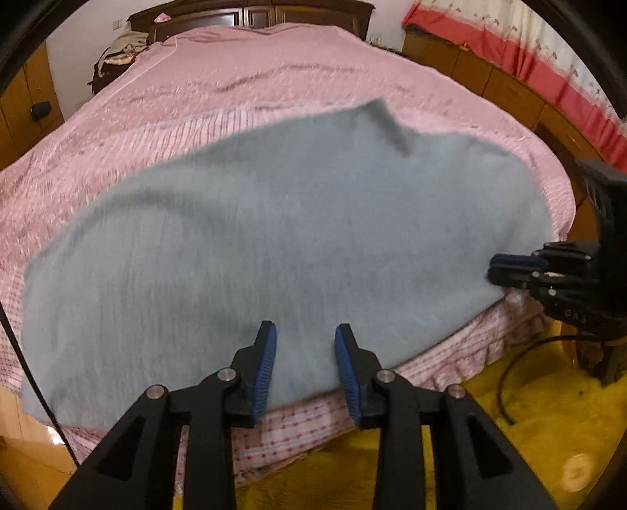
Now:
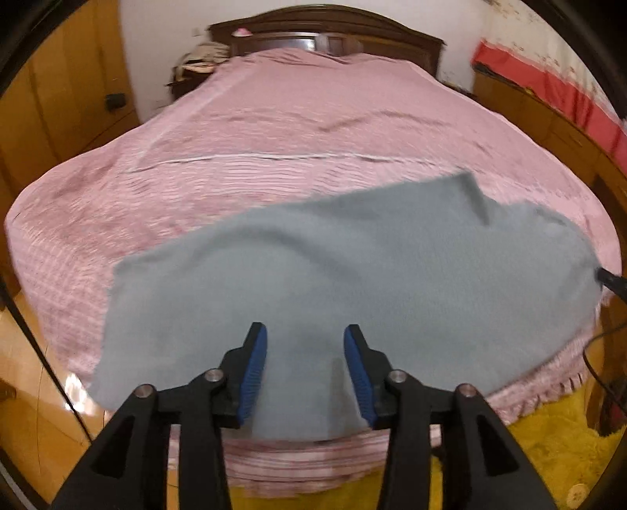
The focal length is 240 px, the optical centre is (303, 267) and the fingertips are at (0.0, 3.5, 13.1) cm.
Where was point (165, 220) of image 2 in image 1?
[60, 213]
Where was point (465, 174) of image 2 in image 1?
[374, 102]
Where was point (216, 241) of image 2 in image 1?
[93, 218]
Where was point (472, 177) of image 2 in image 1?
[382, 105]
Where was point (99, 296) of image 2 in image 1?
[15, 304]
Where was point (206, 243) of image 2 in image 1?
[85, 223]
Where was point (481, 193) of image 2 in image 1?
[397, 123]
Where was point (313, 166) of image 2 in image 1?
[201, 125]
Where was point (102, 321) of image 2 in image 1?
[20, 330]
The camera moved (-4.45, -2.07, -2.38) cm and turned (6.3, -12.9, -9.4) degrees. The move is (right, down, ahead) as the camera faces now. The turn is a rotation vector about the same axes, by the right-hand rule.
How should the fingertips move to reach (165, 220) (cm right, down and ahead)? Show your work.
In image 1: (60, 213)
Lens distortion: too large to triangulate
Depth ≈ 20.3 cm
Right of the camera ≈ -13.6 cm
Down from the camera ≈ -4.6 cm
From the fingertips = (right, down, depth) - fingertips = (-13.6, -4.6, 20.3) - (0.0, 3.5, 13.1) = (-13.6, -8.1, 7.2) cm
Would closing now pinch that exact spot? no
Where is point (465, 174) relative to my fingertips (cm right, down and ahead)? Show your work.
In image 1: (374, 102)
Lens distortion: too large to triangulate
Depth ≈ 21.4 cm
Right of the camera ≈ 18.7 cm
Down from the camera ≈ -10.8 cm
From the fingertips = (right, down, depth) - fingertips = (18.7, -10.8, 21.4) - (0.0, 3.5, 13.1) = (18.7, -14.3, 8.3) cm
Would closing now pinch that exact spot? no
